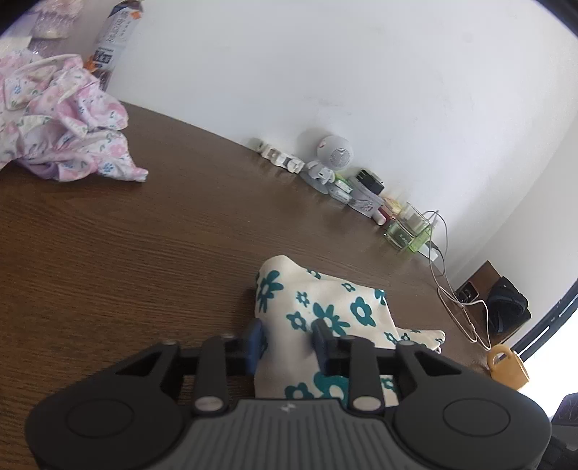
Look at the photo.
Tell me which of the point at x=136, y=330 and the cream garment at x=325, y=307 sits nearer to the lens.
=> point at x=136, y=330
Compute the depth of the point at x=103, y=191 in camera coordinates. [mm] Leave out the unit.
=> 193
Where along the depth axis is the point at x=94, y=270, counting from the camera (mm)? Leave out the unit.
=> 142
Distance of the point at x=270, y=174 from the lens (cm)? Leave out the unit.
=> 48.8
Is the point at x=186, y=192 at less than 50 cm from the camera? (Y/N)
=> Y
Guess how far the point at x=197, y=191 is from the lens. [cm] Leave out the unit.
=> 28.9
